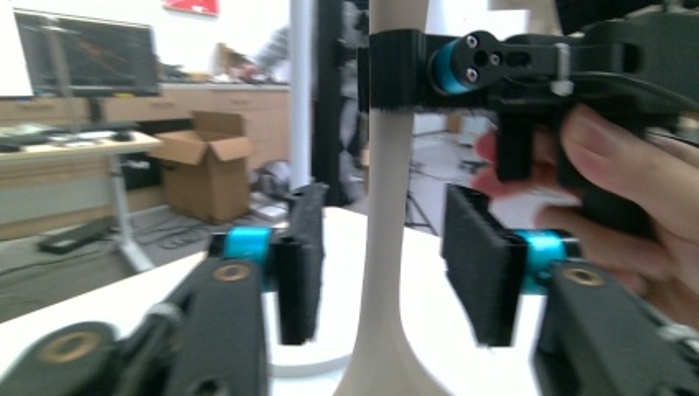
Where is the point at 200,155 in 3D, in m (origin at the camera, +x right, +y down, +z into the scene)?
(-0.837, -0.230, 2.017)

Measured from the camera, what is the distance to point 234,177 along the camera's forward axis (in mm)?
2191

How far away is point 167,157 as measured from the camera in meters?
2.125

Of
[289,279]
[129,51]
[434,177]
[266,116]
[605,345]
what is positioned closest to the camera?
[605,345]

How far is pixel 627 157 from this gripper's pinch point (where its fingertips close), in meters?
0.100

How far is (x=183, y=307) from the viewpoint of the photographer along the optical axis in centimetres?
6.6

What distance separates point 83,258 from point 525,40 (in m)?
2.144

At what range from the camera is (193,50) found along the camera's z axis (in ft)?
8.616

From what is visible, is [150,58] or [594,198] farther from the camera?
[150,58]

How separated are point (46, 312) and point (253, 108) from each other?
8.363ft

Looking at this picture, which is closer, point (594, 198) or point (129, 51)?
point (594, 198)

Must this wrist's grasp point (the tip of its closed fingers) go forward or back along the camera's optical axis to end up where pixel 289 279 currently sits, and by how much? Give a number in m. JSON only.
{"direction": "back", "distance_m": 0.033}

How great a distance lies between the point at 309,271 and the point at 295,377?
0.844ft

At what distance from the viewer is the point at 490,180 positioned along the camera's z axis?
191 millimetres

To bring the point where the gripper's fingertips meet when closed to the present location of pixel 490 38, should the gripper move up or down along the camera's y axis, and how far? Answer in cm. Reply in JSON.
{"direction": "up", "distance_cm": 7.1}

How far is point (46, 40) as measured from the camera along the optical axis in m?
1.314

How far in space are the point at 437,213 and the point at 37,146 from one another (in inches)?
84.18

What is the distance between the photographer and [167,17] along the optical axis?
2.443m

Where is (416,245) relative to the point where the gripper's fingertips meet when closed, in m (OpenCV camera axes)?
(0.097, 0.070, 0.453)

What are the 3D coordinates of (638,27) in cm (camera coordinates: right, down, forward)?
(11.0, -6.4, 13.4)

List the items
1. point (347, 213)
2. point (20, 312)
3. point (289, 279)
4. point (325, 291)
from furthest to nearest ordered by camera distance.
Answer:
point (20, 312) > point (347, 213) > point (325, 291) > point (289, 279)

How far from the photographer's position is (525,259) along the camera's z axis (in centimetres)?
7.5

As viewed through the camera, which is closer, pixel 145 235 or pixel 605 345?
pixel 605 345

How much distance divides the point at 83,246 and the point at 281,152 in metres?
1.559

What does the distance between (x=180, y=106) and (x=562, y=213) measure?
8.425ft

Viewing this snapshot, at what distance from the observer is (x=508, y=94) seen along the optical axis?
6.07 inches

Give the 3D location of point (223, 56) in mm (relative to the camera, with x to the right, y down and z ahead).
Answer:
(-981, -1097, 2795)
